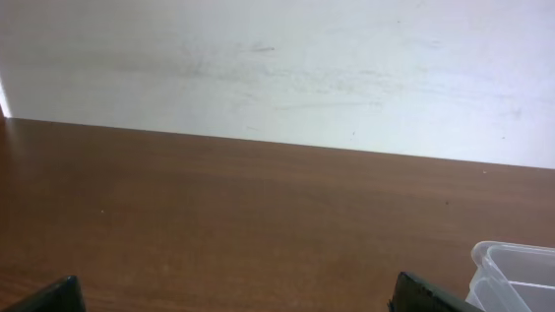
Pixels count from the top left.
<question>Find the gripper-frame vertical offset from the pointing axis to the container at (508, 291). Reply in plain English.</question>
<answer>In the end effector's frame, the vertical correction needed to align with the container at (508, 291) is 3 in down.</answer>
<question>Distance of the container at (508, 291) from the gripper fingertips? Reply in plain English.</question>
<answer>Right now, the container at (508, 291) is 8 in from the gripper tips.</answer>
